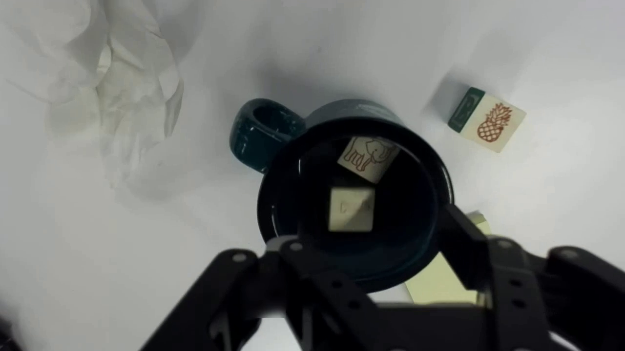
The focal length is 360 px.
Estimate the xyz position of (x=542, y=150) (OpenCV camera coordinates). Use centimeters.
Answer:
(16.7, -2.0, 26.2)

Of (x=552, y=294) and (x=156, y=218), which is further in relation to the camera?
(x=156, y=218)

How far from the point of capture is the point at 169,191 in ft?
0.973

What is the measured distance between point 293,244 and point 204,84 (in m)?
0.181

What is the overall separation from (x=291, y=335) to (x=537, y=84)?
0.295 metres

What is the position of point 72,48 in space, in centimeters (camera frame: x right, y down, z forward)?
(-16.2, -8.7, 24.0)

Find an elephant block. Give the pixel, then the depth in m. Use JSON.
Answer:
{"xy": [369, 158], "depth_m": 0.229}

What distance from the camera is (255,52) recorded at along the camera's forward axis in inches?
9.90

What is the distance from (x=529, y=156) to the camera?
0.265 metres

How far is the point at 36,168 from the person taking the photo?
0.297 m

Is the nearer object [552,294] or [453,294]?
[552,294]

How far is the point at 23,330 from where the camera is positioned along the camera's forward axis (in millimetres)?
366

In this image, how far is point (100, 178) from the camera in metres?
0.297

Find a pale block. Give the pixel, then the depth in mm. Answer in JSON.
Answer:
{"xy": [352, 209], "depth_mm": 234}

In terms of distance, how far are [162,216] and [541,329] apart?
29.1 cm

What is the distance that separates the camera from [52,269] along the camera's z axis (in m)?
0.335

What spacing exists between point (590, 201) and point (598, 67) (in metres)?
0.100

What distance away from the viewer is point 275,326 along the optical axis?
1.123ft

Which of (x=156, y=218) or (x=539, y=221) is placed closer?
(x=539, y=221)
